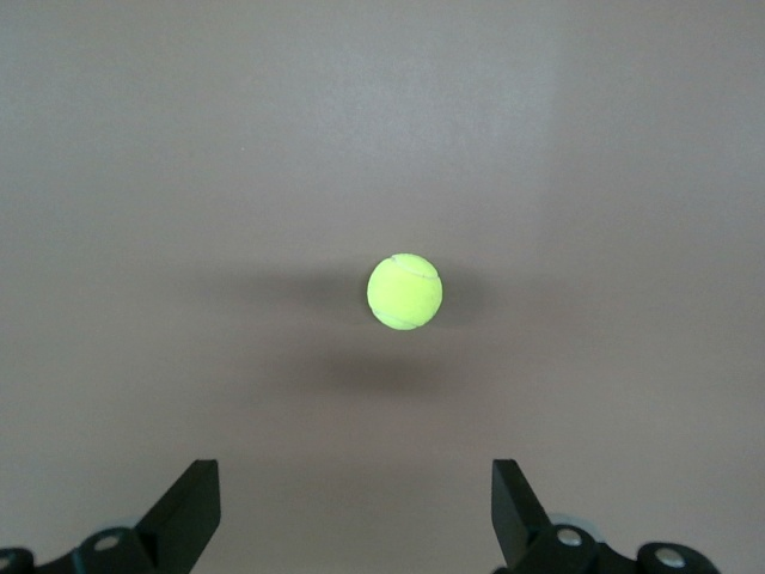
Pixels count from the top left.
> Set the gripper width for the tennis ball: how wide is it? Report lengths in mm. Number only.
64
